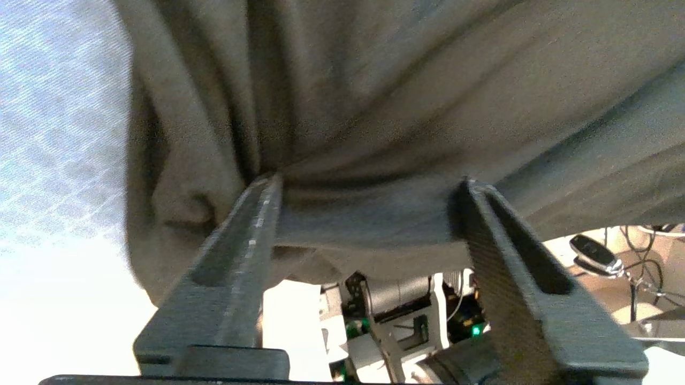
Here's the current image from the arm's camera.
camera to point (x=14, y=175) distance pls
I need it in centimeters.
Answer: 7.9 centimeters
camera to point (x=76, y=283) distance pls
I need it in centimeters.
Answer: 10.6 centimeters
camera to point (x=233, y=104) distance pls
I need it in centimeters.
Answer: 9.2 centimeters
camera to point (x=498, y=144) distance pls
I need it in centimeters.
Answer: 12.3 centimeters
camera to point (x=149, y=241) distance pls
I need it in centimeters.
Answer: 10.4 centimeters
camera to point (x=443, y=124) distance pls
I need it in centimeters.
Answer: 11.4 centimeters
